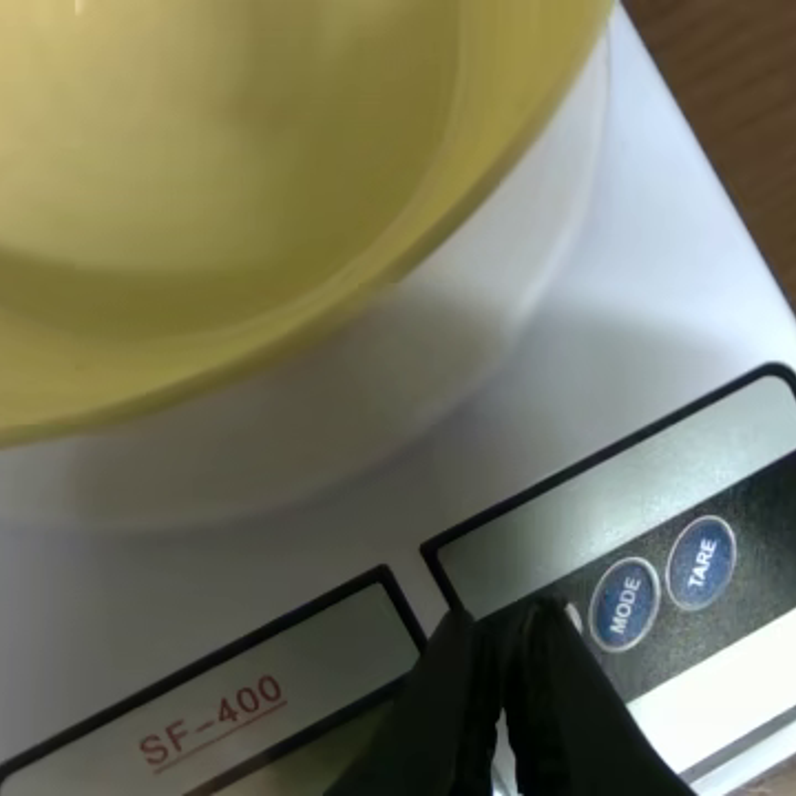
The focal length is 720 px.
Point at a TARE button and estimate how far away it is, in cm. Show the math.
Position in the image: (699, 562)
Edges: (700, 518), (700, 609)
Size in the image = 609 − 518 = 91 px
Actual size ≈ 1.5 cm
Distance = focal length × actual size ÷ size in the image = 720 × 1.5 ÷ 91 = 11.9 cm
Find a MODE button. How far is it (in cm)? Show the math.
Position in the image: (615, 602)
Edges: (625, 560), (625, 648)
Size in the image = 648 − 560 = 88 px
Actual size ≈ 1.4 cm
Distance = focal length × actual size ÷ size in the image = 720 × 1.4 ÷ 88 = 11.5 cm
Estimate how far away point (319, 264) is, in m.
0.091
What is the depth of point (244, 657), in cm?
10.8
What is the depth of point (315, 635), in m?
0.110
